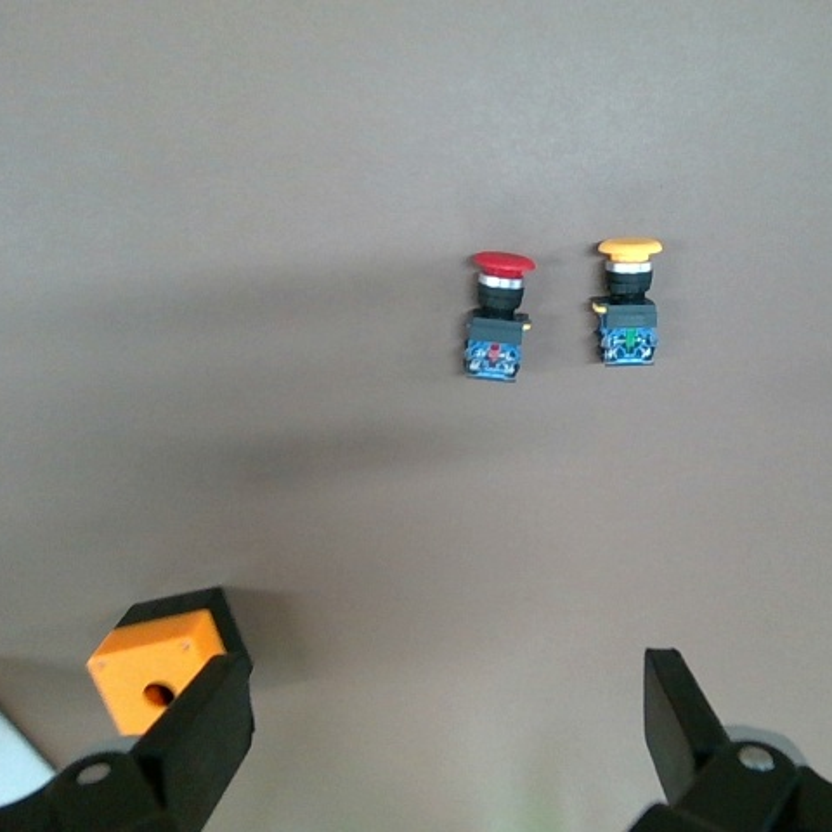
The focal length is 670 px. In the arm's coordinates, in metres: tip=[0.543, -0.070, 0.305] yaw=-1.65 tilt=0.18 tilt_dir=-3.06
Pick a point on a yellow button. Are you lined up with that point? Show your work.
Yellow button: at (623, 250)
Where the gripper would land: (457, 377)
Error right in the picture: about 0.103 m
Error up in the picture: about 0.084 m
Picture right, in the arm's axes = (cos(yaw), sin(yaw)) = (cos(-1.65), sin(-1.65)) = (-0.079, -0.997)
Picture up, in the arm's axes = (-sin(yaw), cos(yaw)) = (0.997, -0.079)
Move = error right * picture right + error up * picture up = 0.103 * (-0.079, -0.997) + 0.084 * (0.997, -0.079) = (0.076, -0.109) m
New position = tip + move = (0.543, -0.070) + (0.076, -0.109) = (0.619, -0.179) m
Distance to move = sqrt(0.076^2 + (-0.109)^2) = 0.133 m
Lined up (within 0.02 m)? 0.133 >= 0.02, so no
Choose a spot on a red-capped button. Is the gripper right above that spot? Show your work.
Red-capped button: at (500, 264)
Where the gripper would land: (457, 377)
Error right in the picture: about 0.028 m
Error up in the picture: about 0.076 m
Picture right, in the arm's axes = (cos(yaw), sin(yaw)) = (cos(-1.65), sin(-1.65)) = (-0.079, -0.997)
Picture up, in the arm's axes = (-sin(yaw), cos(yaw)) = (0.997, -0.079)
Move = error right * picture right + error up * picture up = 0.028 * (-0.079, -0.997) + 0.076 * (0.997, -0.079) = (0.074, -0.034) m
New position = tip + move = (0.543, -0.070) + (0.074, -0.034) = (0.617, -0.104) m
Distance to move = sqrt(0.074^2 + (-0.034)^2) = 0.081 m
Lined up (within 0.02 m)? 0.081 >= 0.02, so no
